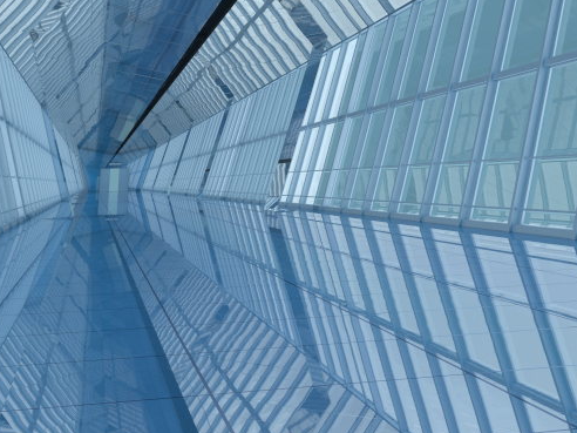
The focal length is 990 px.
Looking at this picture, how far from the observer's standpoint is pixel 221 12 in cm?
1853

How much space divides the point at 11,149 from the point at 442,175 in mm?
14589

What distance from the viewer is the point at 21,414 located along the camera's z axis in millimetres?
3970

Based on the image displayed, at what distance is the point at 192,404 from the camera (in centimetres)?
402

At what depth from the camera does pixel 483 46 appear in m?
35.2

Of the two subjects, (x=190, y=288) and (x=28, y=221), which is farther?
(x=28, y=221)

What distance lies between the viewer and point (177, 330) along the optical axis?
5896 millimetres

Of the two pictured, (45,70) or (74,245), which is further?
(45,70)

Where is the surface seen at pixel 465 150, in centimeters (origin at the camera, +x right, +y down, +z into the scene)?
(571, -195, 3352)

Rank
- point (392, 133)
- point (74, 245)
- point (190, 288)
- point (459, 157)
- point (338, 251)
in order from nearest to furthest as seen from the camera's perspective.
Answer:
point (190, 288) → point (338, 251) → point (74, 245) → point (459, 157) → point (392, 133)

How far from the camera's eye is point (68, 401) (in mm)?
4154

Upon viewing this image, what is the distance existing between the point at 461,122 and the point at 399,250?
2340cm

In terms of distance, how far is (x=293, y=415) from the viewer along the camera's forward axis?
376cm

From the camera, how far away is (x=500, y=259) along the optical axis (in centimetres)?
966

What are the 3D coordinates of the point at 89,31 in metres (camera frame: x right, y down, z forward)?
(-4.49, -3.97, 22.77)

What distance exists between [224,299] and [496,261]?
3.23m

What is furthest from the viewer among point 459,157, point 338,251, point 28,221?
point 459,157

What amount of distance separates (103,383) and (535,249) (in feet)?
23.3

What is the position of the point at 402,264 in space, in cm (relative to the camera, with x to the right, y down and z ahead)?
(102, 40, 951)

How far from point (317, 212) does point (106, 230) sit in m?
6.88

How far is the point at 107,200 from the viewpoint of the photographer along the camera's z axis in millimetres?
51737

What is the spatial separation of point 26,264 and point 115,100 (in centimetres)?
3016

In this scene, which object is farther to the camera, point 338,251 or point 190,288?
point 338,251
